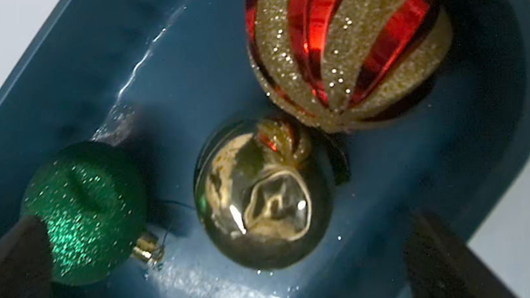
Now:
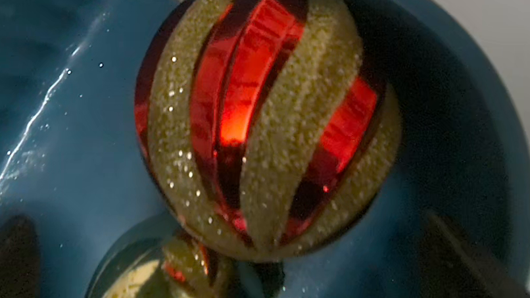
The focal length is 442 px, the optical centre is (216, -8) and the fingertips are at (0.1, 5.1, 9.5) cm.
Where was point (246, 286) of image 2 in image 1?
[320, 161]
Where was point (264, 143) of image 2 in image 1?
[337, 34]
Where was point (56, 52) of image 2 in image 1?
out of view
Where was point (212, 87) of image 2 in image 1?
[301, 2]
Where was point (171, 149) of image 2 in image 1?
[273, 39]
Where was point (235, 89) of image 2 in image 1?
[317, 8]
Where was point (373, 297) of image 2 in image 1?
[425, 193]
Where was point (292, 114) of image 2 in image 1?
[361, 10]
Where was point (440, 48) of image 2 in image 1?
out of view
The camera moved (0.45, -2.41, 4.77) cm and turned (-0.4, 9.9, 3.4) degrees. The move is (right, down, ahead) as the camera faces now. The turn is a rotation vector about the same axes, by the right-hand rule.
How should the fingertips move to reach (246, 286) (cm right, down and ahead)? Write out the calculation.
Match in image 1: (320, 161)
Lens distortion: small
With the camera's turn undone = (320, 161) rotated by (0.4, -9.9, -3.4) degrees = (251, 149)
Shift in y = 149 − 286 = -137 px
Pixels from centre = 149 − (-8) = 157 px
Depth = (focal length × move down − pixels from centre × move ahead) ÷ shift = (442 × (-2.41) − 157 × 4.77) ÷ (-137) = (-1065.22 − 748.89) ÷ (-137) = -1814.11 ÷ (-137) = 13.2 cm
Right of the camera ≈ 0.9 cm
Down from the camera ≈ 8.2 cm
From the fingertips = (right, down, depth) − fingertips = (0.9, 8.2, 13.2) − (0.1, 5.1, 9.5) = (0.8, 3.1, 3.7) cm
Between the fingers? no
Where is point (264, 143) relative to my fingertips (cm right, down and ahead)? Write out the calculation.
Match in image 1: (337, 34)
Lens distortion: small
With the camera's turn undone = (337, 34) rotated by (0.4, -9.9, -3.4) degrees = (260, 25)
Shift in y = 25 − 143 = -118 px
Pixels from centre = 25 − (-8) = 33 px
Depth = (focal length × move down − pixels from centre × move ahead) ÷ shift = (442 × (-2.41) − 33 × 4.77) ÷ (-118) = (-1065.22 − 157.41) ÷ (-118) = -1222.63 ÷ (-118) = 10.4 cm
Right of the camera ≈ 1.1 cm
Down from the camera ≈ 3.3 cm
From the fingertips = (right, down, depth) − fingertips = (1.1, 3.3, 10.4) − (0.1, 5.1, 9.5) = (1.0, -1.8, 0.9) cm
Between the fingers? no
